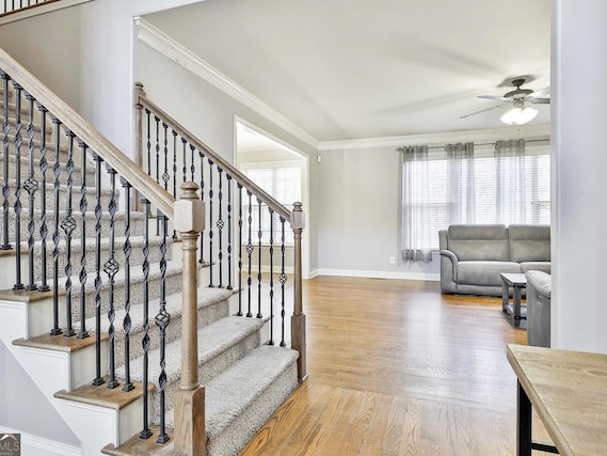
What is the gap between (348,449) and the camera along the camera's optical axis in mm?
1742

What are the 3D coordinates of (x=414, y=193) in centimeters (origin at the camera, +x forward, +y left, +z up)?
(657, -200, 62)

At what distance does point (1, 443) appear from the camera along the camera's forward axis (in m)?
1.69

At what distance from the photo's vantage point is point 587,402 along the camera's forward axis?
79 centimetres

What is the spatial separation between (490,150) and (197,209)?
618 cm

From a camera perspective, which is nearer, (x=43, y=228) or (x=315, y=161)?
(x=43, y=228)

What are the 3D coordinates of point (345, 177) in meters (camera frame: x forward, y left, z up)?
(7.09, -0.81, 0.99)

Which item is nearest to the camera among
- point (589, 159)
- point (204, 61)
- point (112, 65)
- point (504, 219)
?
point (589, 159)

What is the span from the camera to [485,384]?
2.43m

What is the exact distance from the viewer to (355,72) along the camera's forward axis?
12.4 ft

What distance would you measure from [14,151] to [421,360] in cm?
343

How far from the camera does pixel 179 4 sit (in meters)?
2.50

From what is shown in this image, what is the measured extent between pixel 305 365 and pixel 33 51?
3.48 metres

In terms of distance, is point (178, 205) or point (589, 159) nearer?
point (178, 205)

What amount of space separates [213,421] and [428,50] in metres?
3.40

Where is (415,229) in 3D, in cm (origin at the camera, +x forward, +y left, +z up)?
(658, -203, -2)

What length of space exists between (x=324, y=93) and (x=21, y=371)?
12.8ft

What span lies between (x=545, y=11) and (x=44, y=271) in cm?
366

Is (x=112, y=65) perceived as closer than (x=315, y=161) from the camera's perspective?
Yes

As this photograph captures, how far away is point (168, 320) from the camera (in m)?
1.46

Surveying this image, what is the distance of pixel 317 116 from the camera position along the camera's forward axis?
5374 millimetres

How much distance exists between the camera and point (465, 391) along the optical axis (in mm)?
2336

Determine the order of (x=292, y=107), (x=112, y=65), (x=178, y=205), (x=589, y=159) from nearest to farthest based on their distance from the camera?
(x=178, y=205), (x=589, y=159), (x=112, y=65), (x=292, y=107)
